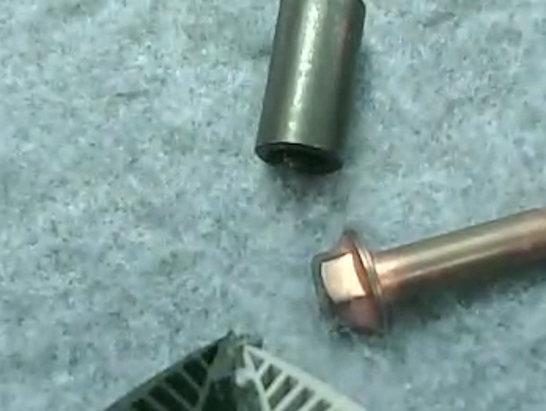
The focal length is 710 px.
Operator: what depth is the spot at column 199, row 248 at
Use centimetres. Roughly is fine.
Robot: 15 cm
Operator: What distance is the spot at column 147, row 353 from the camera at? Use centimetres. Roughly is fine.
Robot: 14 cm
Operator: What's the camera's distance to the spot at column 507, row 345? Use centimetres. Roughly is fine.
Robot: 14 cm
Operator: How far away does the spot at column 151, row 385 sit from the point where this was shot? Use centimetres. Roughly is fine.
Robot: 11 cm
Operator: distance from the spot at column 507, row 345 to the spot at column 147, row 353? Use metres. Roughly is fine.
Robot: 0.07 m
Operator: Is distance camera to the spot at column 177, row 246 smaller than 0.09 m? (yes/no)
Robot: No
